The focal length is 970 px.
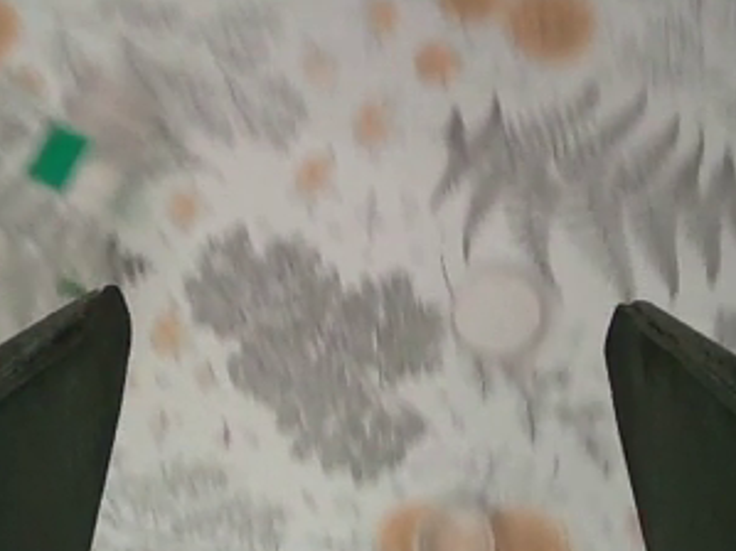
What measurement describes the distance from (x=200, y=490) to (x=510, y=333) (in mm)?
148

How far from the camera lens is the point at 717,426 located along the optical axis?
0.102 m

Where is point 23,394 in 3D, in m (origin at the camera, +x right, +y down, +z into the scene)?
(-0.038, 0.013, 0.107)

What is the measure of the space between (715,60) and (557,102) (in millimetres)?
74

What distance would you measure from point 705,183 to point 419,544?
0.196m

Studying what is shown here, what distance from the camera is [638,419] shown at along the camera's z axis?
135 millimetres

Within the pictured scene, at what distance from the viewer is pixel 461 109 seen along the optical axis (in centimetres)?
44.3

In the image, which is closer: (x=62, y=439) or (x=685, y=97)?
(x=62, y=439)

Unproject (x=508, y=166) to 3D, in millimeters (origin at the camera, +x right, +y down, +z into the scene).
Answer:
(63, -50, 433)

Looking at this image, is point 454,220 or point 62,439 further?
point 454,220

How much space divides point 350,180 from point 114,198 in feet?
0.369

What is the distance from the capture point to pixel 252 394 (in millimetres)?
427

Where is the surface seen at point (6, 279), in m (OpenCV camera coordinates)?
(-0.170, 0.001, 0.457)

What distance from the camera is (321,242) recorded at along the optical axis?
1.437 feet

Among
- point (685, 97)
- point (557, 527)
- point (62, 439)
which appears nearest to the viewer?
point (62, 439)

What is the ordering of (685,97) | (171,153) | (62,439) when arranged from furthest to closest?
1. (171,153)
2. (685,97)
3. (62,439)

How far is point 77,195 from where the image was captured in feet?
1.465

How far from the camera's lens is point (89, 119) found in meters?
0.455

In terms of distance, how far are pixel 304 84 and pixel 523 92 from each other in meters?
0.103

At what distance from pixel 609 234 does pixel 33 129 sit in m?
0.280

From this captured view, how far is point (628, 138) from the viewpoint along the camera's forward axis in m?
0.428

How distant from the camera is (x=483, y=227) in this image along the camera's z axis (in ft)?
1.407

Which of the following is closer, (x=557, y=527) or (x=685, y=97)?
(x=557, y=527)
